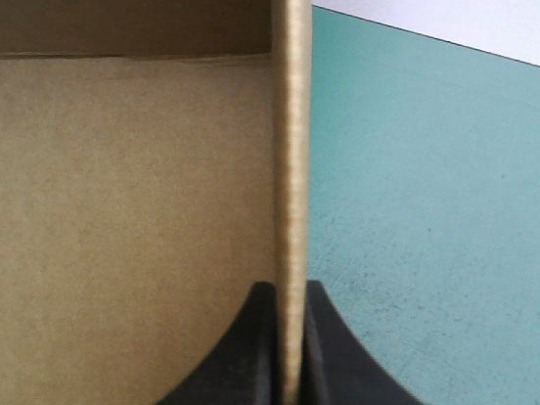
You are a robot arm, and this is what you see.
Q: Estimate the extra distance from the camera to the surface at (447,18) compared with the surface at (363,223). Measure in cm. Digits only.
A: 9.6
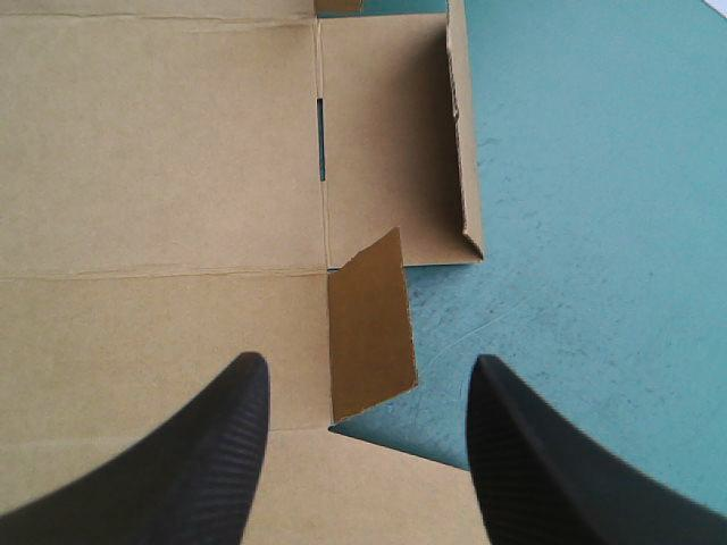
Q: Estimate the extra distance from the camera to the surface at (696,116) compared with the surface at (373,333). Measure in cm. Digits only.
A: 11.6
